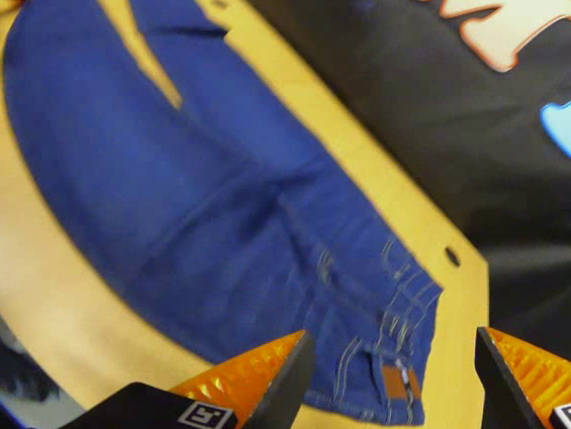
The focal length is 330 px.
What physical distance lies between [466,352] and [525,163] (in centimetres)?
45.3

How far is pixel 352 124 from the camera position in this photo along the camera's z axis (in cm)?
65.4

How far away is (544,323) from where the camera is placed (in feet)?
2.05

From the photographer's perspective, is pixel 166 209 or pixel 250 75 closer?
pixel 166 209

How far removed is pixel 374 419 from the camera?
26.6 cm

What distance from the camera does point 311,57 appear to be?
24.80 inches

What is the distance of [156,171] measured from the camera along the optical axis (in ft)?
0.99

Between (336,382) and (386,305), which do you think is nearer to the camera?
(336,382)

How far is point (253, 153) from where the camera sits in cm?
40.1

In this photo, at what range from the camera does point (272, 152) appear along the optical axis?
427 mm

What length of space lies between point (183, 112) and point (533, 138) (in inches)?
24.75

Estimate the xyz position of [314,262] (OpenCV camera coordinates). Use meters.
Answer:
(0.031, 0.061, 0.363)

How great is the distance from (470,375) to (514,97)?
58.3 centimetres

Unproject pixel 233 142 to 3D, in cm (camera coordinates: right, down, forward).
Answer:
(-6.8, -9.8, 39.0)

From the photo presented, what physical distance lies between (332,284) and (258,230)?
10.8 centimetres

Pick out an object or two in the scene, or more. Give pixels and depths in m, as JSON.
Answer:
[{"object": "waistband", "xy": [397, 327], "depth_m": 0.360}]

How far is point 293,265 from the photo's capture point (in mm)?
344

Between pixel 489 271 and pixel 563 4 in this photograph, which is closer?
pixel 563 4
